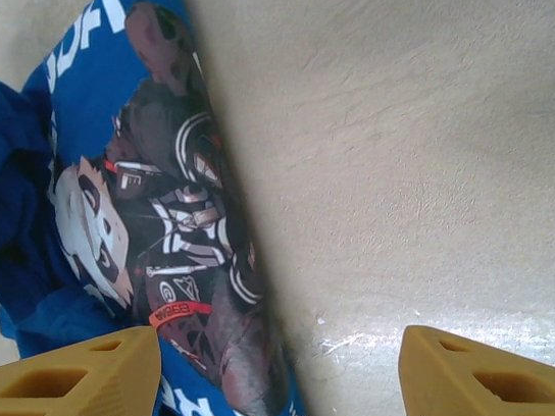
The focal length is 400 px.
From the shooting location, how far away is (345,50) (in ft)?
0.496

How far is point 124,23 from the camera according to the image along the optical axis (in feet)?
0.530

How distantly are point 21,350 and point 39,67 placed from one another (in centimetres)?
16.7

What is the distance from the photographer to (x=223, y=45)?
0.179m

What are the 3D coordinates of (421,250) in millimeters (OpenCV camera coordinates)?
(56, 16, 155)

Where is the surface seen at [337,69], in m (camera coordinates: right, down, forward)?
(0.023, -0.054, 0.155)

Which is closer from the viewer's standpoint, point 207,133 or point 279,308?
point 207,133

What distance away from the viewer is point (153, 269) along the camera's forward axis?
190mm

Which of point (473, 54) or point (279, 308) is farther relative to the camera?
point (279, 308)

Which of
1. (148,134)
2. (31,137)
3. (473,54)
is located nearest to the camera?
(473,54)

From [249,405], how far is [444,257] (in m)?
0.106

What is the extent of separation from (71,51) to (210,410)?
18.3cm

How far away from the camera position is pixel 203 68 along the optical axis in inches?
7.39

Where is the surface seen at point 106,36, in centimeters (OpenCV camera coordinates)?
(-7.2, -7.3, 16.7)

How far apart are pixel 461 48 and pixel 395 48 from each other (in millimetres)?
22

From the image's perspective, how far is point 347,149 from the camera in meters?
0.160

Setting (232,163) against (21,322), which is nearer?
(232,163)

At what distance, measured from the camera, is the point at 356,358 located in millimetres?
183

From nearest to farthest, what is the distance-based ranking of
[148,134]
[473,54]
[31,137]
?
[473,54] → [148,134] → [31,137]

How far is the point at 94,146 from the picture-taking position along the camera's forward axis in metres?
0.191

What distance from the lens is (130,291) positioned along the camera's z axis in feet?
0.678

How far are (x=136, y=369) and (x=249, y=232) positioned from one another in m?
0.110

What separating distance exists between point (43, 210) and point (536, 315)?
0.260m
